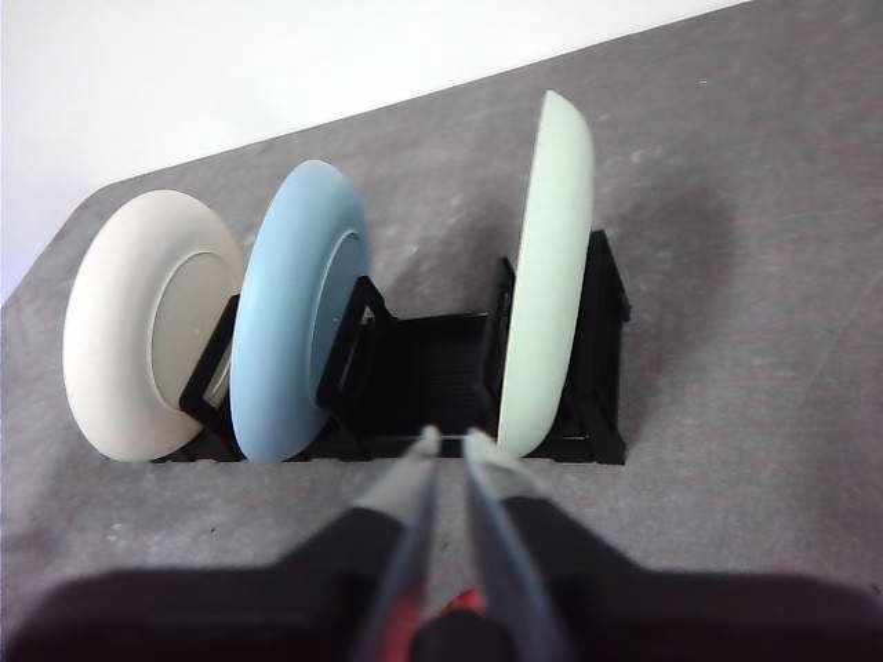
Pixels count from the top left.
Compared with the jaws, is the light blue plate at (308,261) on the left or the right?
For the light blue plate at (308,261), it's left.
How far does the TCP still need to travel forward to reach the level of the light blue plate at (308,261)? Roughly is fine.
Close to 22 cm.
